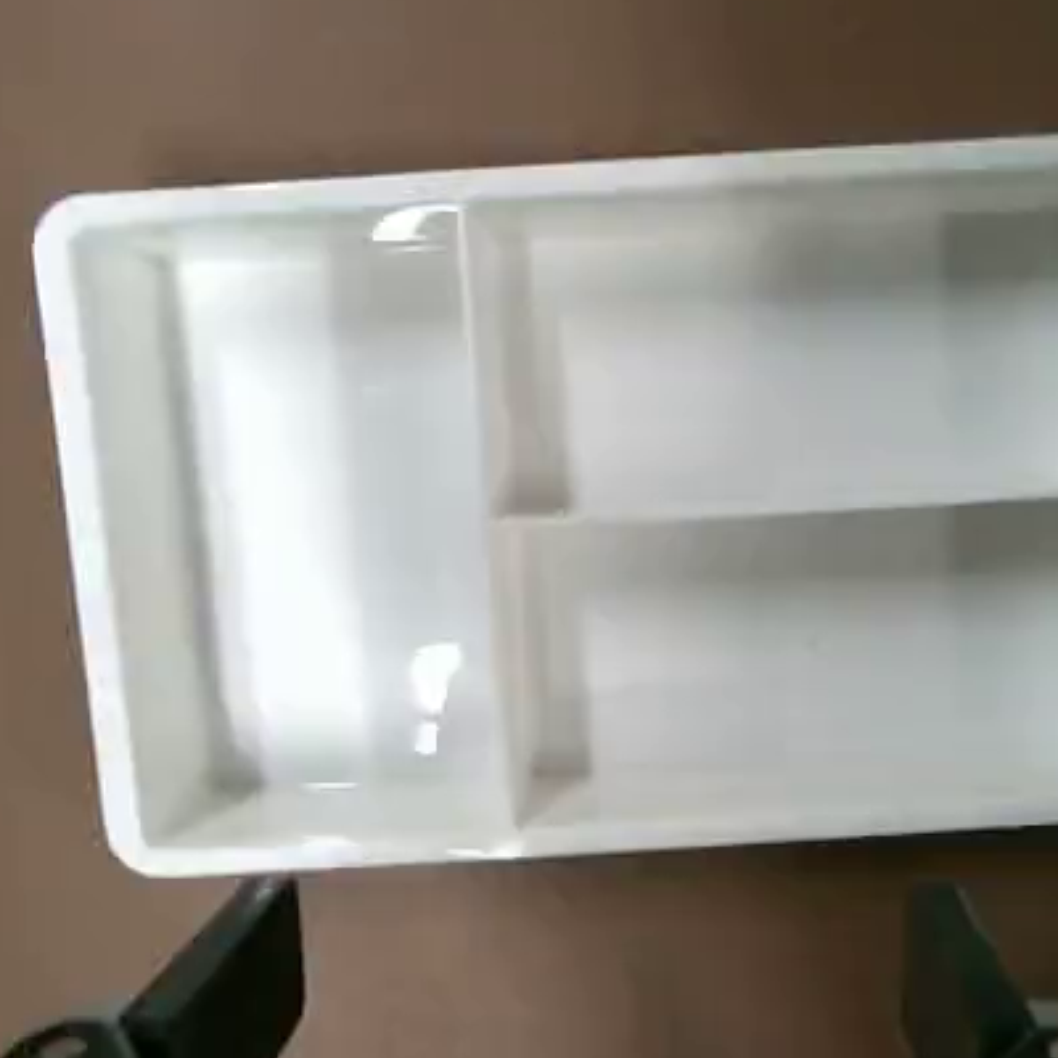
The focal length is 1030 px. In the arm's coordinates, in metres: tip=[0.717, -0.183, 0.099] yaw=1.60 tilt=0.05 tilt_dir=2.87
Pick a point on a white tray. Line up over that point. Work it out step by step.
White tray: pixel (585, 509)
Where the gripper would land: (630, 741)
Gap right in the image ≈ -0.010 m
Gap up in the image ≈ 0.057 m
Image right, in the arm's axes = (cos(yaw), sin(yaw)) = (cos(1.60), sin(1.60)) = (-0.029, 1.000)
Image up, in the arm's axes = (-sin(yaw), cos(yaw)) = (-1.000, -0.029)
Move = gap right * image right + gap up * image up = -0.010 * (-0.029, 1.000) + 0.057 * (-1.000, -0.029) = (-0.057, -0.012) m
Target = tip + move = (0.717, -0.183) + (-0.057, -0.012) = (0.660, -0.195) m
Distance to move = sqrt((-0.057)^2 + (-0.012)^2) = 0.058 m
Lined up before the move (within 0.02 m)? 0.058 >= 0.02, so no
